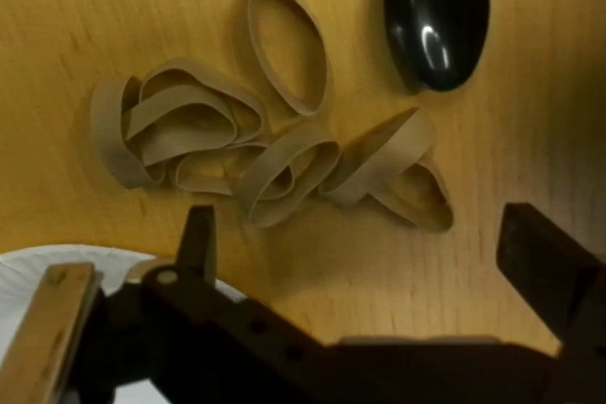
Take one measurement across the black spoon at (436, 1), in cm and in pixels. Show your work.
True size ≈ 3.5 cm
Edge pixels: (384, 1), (489, 1)
Size in the image = 489 − 384 = 105 px
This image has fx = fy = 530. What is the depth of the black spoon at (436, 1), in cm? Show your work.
Depth = focal length × true size / size in the image = 530 × 3.5 / 105 = 17.7 cm
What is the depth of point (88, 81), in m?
0.215
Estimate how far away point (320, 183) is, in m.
0.229
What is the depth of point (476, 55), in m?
0.185
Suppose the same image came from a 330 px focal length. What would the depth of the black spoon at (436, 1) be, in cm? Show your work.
Depth = focal length × true size / size in the image = 330 × 3.5 / 105 = 11.0 cm
